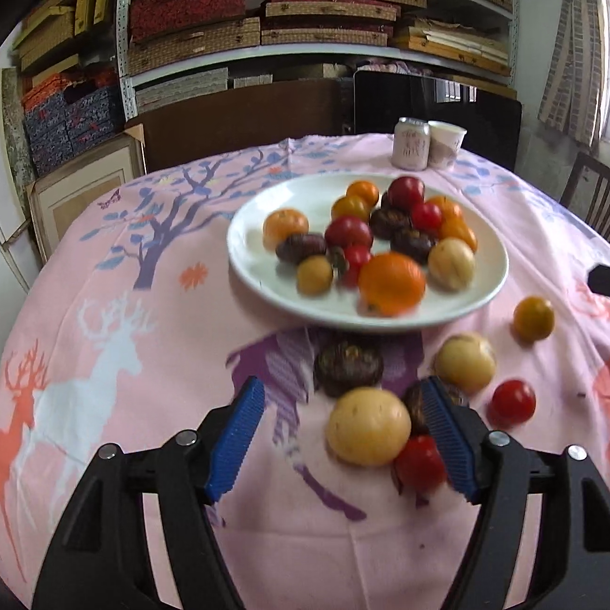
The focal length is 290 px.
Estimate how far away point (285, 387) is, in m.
0.18
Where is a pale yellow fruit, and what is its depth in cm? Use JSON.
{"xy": [369, 426], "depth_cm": 12.7}
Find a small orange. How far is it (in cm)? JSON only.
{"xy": [533, 318], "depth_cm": 19.0}
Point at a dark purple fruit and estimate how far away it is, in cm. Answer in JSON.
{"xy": [349, 367], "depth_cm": 16.6}
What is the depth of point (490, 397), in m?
0.17
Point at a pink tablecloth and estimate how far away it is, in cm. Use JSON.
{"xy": [112, 376], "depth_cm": 16.6}
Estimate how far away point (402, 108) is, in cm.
98.9
